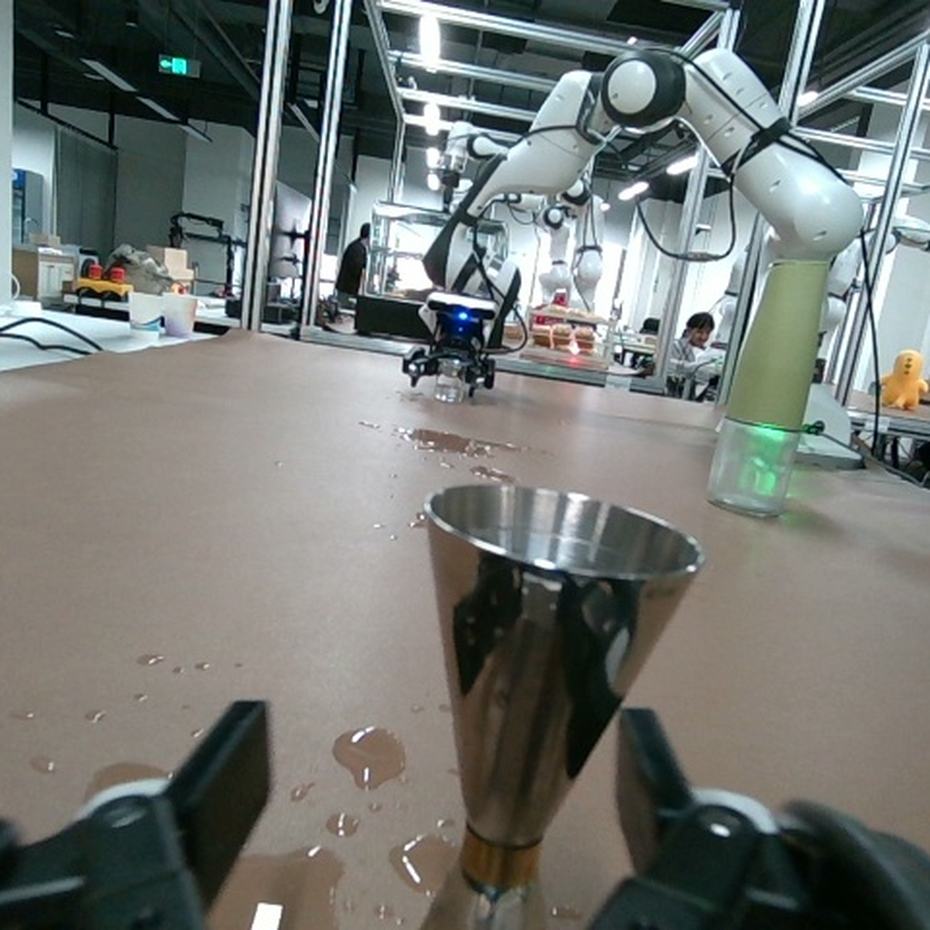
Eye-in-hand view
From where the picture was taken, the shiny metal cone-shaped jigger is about 10.7 centimetres away.
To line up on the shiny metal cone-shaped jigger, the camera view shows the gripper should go up.
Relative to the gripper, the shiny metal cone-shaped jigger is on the right.
